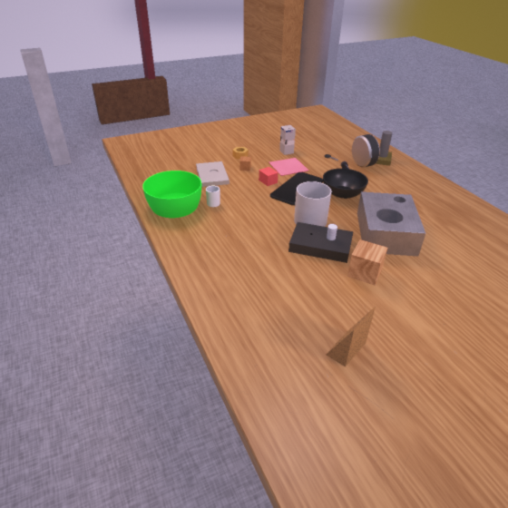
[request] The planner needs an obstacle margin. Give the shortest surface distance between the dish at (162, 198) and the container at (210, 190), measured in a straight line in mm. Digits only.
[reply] 9
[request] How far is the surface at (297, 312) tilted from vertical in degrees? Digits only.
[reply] 90
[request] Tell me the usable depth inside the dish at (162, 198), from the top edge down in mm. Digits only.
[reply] 54
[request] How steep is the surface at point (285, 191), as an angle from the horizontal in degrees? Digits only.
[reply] 0
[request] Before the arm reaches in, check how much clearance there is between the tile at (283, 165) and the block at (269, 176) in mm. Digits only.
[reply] 31
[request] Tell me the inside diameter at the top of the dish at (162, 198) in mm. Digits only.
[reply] 129
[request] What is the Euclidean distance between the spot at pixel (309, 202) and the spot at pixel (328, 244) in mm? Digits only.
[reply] 102
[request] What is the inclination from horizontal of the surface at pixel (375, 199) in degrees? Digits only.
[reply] 0
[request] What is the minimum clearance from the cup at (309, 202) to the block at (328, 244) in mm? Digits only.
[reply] 10
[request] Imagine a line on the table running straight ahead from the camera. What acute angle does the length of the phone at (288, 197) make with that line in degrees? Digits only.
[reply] 33
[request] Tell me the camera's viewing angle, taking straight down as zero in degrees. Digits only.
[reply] 52
